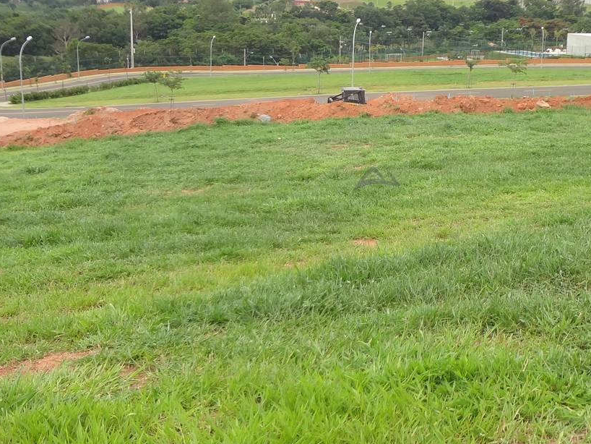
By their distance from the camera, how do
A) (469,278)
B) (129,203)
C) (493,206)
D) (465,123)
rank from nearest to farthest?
(469,278) → (493,206) → (129,203) → (465,123)

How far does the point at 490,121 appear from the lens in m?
21.0

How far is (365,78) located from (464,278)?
53.7m

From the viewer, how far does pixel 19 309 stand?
6.14m

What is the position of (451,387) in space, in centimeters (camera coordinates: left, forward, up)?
(-74, 306, -79)

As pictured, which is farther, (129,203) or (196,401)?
(129,203)

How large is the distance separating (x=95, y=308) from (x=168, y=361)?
1.94 meters

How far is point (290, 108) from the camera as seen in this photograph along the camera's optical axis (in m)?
27.5

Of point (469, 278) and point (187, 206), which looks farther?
point (187, 206)

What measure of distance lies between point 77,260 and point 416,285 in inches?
180

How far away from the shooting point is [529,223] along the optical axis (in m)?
7.69

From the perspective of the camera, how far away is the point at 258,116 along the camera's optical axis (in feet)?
87.1

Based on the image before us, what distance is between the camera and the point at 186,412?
3.06 m

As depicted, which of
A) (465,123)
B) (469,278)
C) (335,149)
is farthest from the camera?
(465,123)

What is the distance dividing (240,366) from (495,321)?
1609 millimetres

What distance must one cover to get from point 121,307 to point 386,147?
11907mm

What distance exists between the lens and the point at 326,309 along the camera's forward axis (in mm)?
4801

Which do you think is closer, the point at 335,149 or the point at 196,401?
the point at 196,401

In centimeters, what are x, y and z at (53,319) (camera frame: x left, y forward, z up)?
(185, 537, -74)

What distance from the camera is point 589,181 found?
10829 millimetres

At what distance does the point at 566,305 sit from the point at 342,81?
52.9 m

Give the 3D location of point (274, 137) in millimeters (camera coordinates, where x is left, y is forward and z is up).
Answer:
(630, 20190, 2626)

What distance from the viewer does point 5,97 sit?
57.0m
